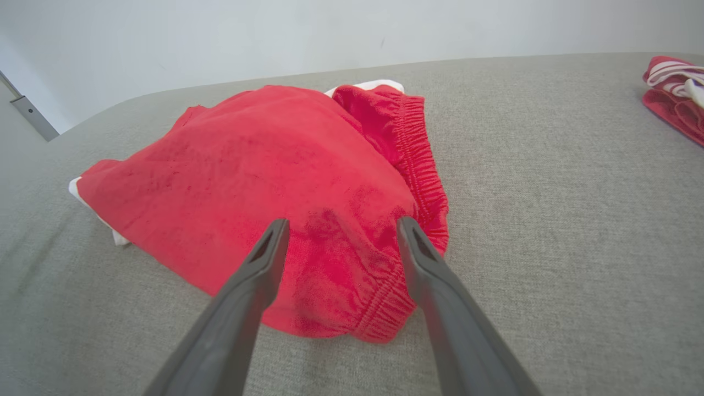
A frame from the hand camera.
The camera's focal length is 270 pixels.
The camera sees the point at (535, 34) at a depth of 47.9 centimetres.
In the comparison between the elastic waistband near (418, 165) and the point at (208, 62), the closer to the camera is the elastic waistband near (418, 165).
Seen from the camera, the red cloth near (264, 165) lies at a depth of 15.8 centimetres.
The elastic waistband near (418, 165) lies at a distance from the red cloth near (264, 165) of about 9.1 centimetres.
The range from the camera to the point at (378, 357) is 12.0 centimetres.
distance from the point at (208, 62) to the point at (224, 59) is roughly 4.6 centimetres
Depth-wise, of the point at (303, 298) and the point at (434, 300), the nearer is the point at (434, 300).
